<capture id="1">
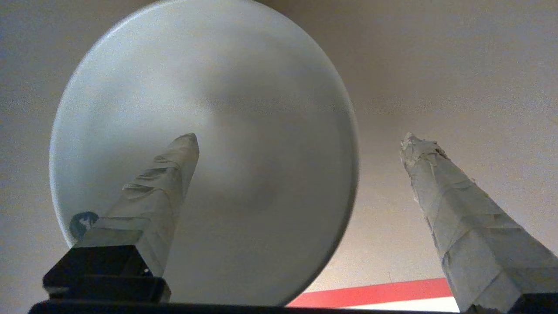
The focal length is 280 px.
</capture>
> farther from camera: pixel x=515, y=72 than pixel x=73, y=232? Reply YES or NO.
YES
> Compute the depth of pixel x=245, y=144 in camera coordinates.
That's 145 millimeters.
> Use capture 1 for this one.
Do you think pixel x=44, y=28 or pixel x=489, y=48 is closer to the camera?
Pixel x=489, y=48 is the nearer one.
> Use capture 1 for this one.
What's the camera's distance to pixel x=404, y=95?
Its depth is about 140 millimeters.
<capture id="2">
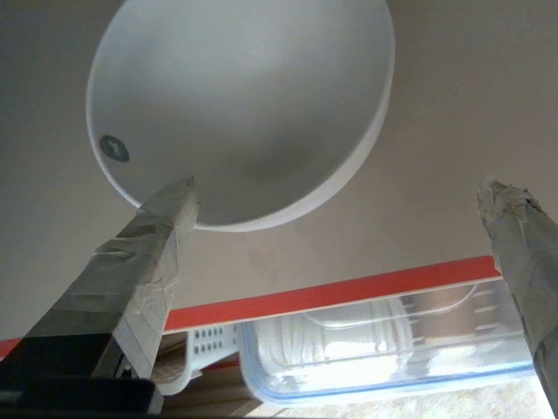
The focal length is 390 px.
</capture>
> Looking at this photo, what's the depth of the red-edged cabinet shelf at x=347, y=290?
Depth: 170 millimeters.
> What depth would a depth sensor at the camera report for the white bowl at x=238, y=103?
That's 186 millimeters.
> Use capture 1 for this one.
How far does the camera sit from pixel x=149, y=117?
Depth: 131 millimeters.
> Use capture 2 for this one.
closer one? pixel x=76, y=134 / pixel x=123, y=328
The closer one is pixel x=123, y=328.
